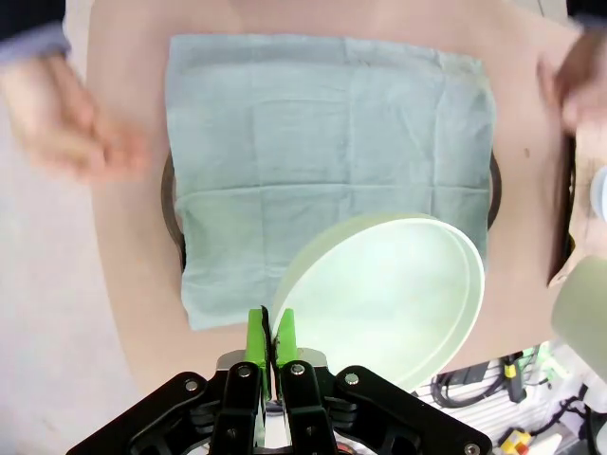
[request] Give me the depth of the spot at pixel <356, 252>. Measure in cm. Number only.
[reply] 17.1
[request] Work out how far the spot at pixel <397, 43> is from the spot at pixel <140, 109>. Measure in cm. Number only.
[reply] 32.6
[request] Estimate the real-world distance between the spot at pixel <567, 140> and the spot at pixel <356, 252>. Measure in cm. Number only.
[reply] 53.0
